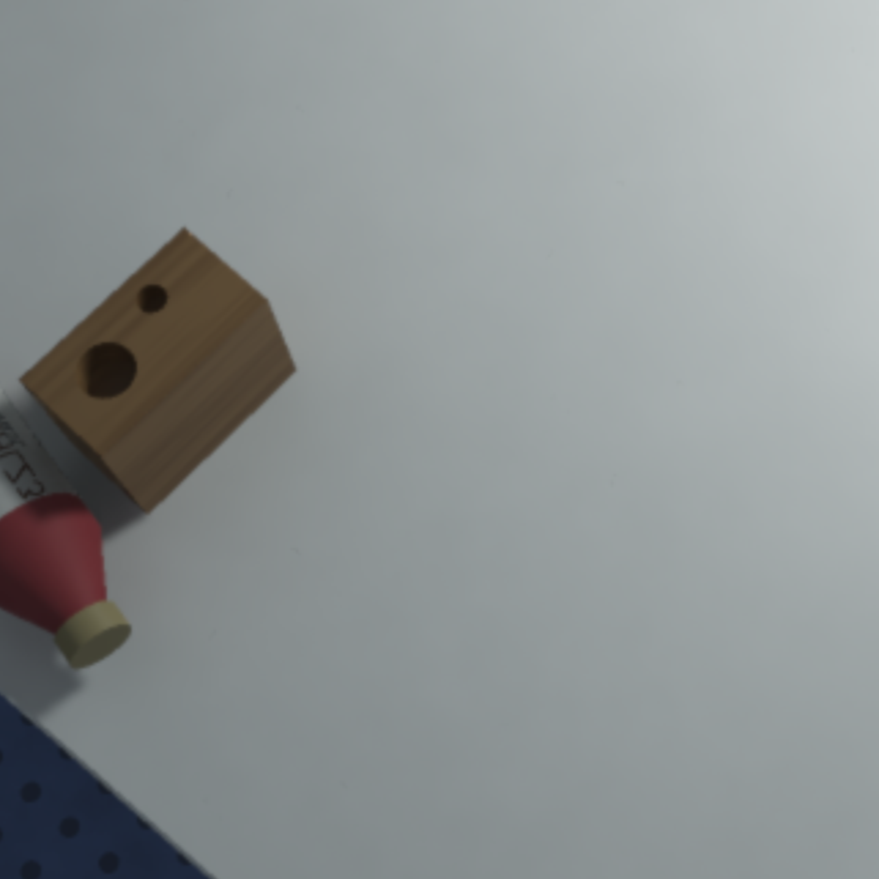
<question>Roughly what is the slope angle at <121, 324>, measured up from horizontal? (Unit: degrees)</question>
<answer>0</answer>
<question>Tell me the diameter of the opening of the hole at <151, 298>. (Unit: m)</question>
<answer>0.014</answer>
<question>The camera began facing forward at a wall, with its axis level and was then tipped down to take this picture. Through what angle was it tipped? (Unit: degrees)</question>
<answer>69</answer>
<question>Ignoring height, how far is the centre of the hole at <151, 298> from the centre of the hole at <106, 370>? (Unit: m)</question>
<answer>0.037</answer>
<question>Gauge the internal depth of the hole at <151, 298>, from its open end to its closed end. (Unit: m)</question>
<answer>0.012</answer>
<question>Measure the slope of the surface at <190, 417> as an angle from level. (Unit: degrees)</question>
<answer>90</answer>
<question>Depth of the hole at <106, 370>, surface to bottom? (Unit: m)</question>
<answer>0.019</answer>
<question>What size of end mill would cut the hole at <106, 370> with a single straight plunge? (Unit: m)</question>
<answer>0.026</answer>
